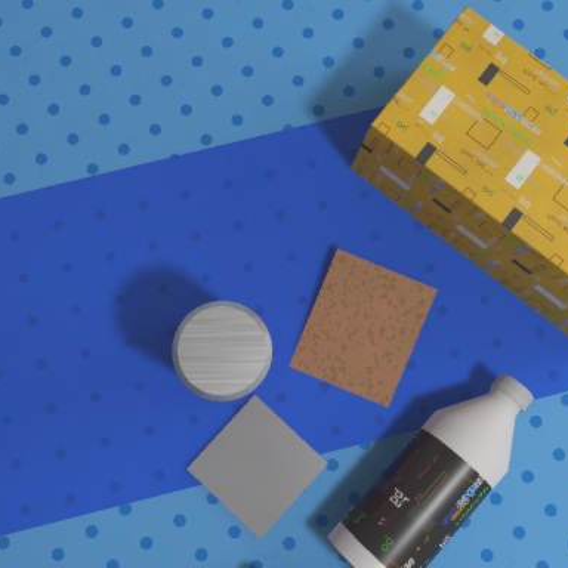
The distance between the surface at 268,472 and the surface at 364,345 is 13 cm.
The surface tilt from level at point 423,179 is 90°.
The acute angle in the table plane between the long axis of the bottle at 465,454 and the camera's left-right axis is 48°.
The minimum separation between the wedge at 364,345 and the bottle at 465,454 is 3 cm.
